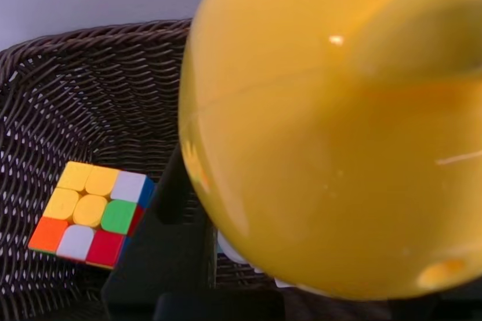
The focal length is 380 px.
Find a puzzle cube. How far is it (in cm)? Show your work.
Pixel: (89, 213)
Edge pixels: (70, 259), (114, 169)
Apparent size = sqrt((114 - 70)^2 + (259 - 169)^2) = 100 px
True size: about 5.5 cm
Depth = focal length * true size / apparent size = 380 * 5.5 / 100 = 20.9 cm
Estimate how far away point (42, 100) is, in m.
0.26
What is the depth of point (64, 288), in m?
0.25
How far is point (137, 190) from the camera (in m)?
0.22
